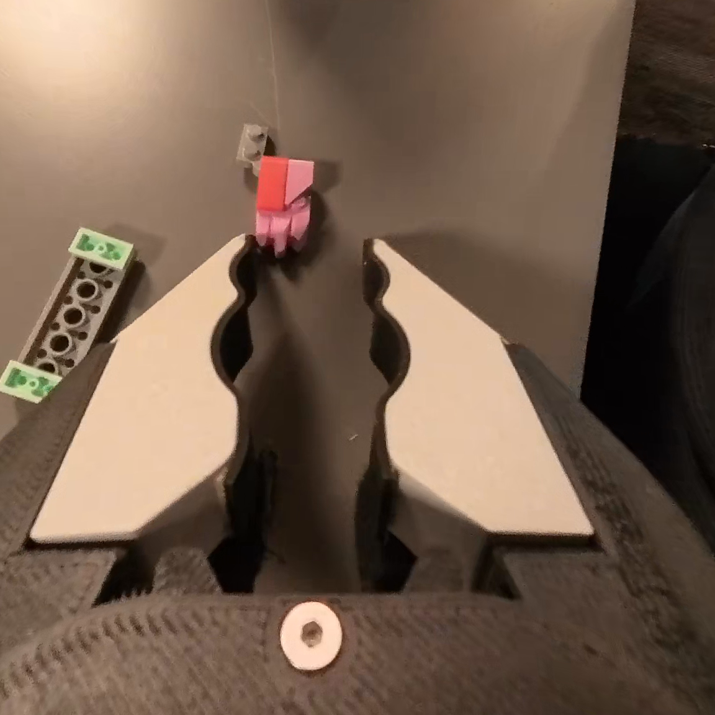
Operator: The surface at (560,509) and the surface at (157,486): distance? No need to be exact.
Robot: 5 cm.
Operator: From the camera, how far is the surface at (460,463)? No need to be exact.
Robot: 8 cm.
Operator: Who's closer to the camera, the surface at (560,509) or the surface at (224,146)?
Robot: The surface at (560,509).
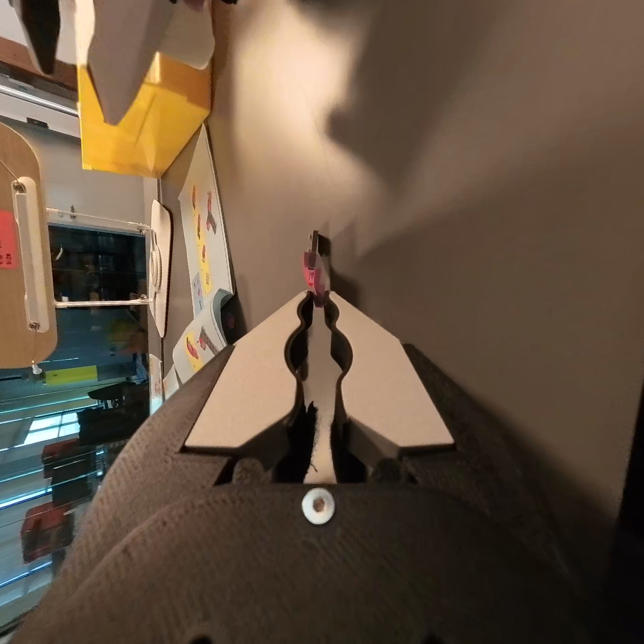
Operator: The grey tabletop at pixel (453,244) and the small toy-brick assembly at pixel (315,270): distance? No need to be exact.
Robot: 6 cm.
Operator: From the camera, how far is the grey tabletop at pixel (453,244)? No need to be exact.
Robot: 10 cm.
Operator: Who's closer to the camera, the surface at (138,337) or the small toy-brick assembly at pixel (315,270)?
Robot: The small toy-brick assembly at pixel (315,270).
